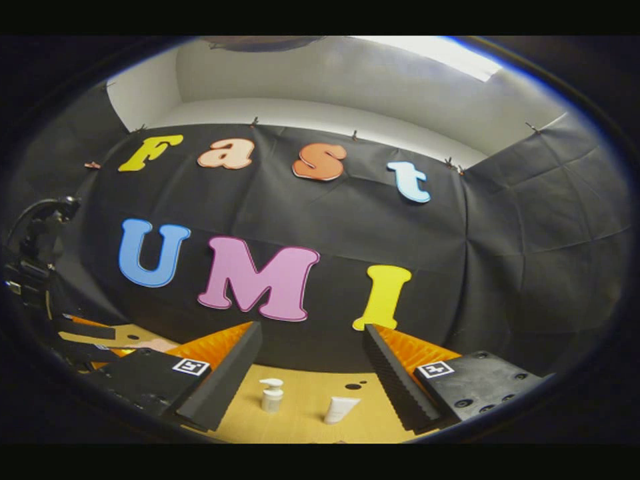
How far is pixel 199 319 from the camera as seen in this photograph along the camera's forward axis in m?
0.590

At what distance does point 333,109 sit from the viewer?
175.2 centimetres

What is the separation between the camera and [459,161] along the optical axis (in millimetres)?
1763

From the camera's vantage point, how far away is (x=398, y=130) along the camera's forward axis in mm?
1759

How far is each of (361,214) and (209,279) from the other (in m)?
0.598

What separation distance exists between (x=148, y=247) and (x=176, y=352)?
2.542ft

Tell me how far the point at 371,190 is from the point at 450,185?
490 mm

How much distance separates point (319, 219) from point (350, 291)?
0.302 meters

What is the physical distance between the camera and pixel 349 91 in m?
1.685

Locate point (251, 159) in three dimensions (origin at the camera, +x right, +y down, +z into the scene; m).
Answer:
(-0.288, -0.391, 0.809)

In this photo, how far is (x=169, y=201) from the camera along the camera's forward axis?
2.227ft

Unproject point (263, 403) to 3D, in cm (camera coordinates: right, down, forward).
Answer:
(-14.0, 46.6, 36.6)

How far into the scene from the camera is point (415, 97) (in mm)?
1576

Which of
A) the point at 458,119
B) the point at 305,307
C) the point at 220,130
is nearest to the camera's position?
the point at 305,307

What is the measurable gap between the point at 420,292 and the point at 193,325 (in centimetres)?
83.9

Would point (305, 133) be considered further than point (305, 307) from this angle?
Yes

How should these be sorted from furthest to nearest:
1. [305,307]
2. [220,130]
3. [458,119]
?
[458,119]
[220,130]
[305,307]

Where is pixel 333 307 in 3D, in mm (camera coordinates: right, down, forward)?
(46, 249, 655)

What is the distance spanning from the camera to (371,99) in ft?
5.684

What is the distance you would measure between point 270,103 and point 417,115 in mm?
1592

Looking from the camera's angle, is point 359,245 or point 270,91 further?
point 270,91

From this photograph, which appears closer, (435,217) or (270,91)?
(435,217)

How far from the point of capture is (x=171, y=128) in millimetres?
741
